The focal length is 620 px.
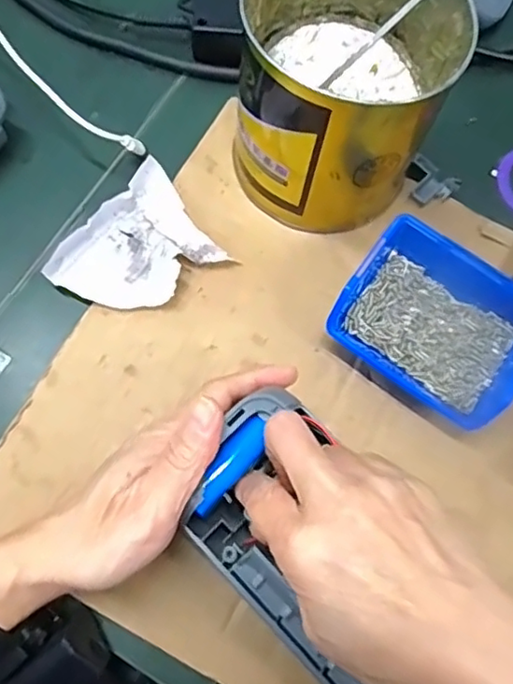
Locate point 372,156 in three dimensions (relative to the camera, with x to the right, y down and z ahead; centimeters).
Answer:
(6.3, -10.2, 33.4)

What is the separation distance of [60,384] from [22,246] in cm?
9.9

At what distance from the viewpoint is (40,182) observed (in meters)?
0.410

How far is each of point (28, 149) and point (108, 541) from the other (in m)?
0.277

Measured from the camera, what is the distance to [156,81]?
0.434 m

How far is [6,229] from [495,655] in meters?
0.354

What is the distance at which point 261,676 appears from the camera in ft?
1.080

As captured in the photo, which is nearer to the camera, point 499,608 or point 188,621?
point 499,608

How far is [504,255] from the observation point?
40.7cm

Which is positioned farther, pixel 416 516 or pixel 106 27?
pixel 106 27

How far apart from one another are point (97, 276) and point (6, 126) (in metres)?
0.126

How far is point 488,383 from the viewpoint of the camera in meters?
0.364

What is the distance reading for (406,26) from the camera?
0.367m

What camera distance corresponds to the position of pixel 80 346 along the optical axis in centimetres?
37.3

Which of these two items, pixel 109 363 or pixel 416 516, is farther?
pixel 109 363

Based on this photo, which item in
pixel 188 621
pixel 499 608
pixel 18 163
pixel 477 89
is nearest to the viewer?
pixel 499 608

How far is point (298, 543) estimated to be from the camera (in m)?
0.247

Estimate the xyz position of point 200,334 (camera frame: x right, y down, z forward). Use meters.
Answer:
(-0.035, -0.005, 0.379)

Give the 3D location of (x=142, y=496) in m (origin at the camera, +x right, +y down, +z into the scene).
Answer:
(-0.050, 0.067, 0.271)

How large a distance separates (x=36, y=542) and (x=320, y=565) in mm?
126

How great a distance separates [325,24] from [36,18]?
0.738 feet

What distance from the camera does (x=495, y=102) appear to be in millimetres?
451

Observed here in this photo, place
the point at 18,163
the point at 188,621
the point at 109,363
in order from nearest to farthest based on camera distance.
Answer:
the point at 188,621, the point at 109,363, the point at 18,163
